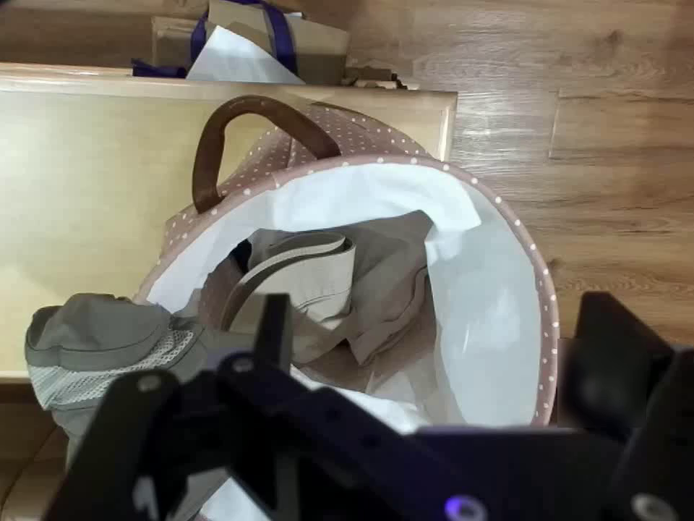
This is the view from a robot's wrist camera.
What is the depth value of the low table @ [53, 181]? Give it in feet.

2.6

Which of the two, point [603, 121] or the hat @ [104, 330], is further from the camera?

point [603, 121]

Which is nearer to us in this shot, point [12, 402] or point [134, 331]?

point [134, 331]

